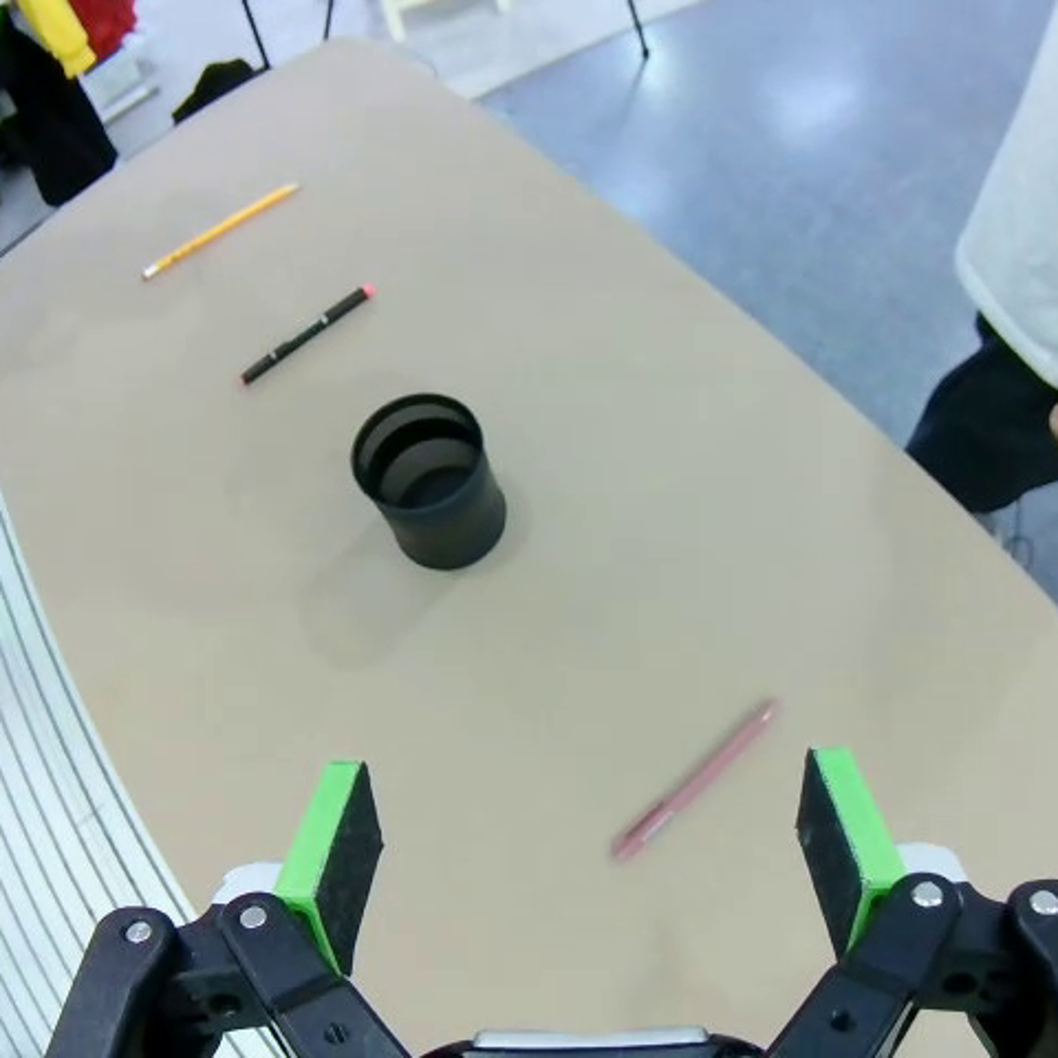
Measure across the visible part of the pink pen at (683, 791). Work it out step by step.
Actual span ≈ 14.0 cm
Edge pixels: (614, 857), (777, 705)
Span in pixels = √((777 - 614)² + (857 - 705)²) = 223 px
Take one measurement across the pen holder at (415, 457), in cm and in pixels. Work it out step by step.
Actual span ≈ 11.9 cm
Edge pixels: (386, 404), (484, 554)
Span in pixels = √((484 - 386)² + (554 - 404)²) = 179 px
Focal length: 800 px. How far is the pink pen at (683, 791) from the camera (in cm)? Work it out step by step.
Distance = focal length × actual span / span in pixels = 800 × 14.0 / 223 = 50.2 cm
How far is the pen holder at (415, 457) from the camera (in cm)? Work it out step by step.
Distance = focal length × actual span / span in pixels = 800 × 11.9 / 179 = 53.2 cm
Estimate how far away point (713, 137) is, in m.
1.99
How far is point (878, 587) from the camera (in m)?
0.52
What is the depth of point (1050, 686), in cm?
48.7
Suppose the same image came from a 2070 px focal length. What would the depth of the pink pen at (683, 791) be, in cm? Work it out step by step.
Distance = focal length × actual span / span in pixels = 2070 × 14.0 / 223 = 130.0 cm
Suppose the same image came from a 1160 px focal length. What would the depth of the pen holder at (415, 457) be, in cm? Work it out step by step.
Distance = focal length × actual span / span in pixels = 1160 × 11.9 / 179 = 77.1 cm
